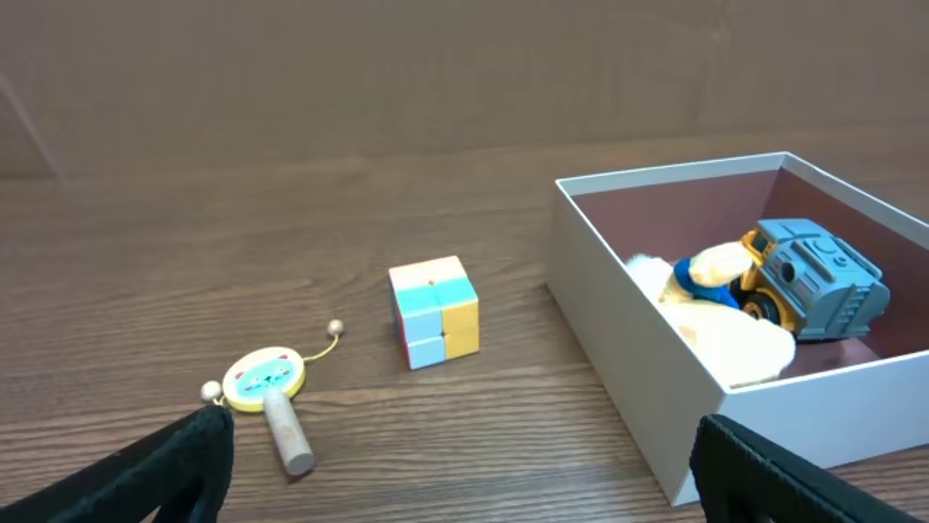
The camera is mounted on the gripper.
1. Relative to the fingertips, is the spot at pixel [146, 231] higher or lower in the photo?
higher
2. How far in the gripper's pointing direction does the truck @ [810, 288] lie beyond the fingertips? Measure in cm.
18 centimeters
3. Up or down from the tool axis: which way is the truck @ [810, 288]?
down
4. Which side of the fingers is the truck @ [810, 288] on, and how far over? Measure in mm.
right by 207 millimeters
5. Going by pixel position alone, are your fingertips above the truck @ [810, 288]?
no
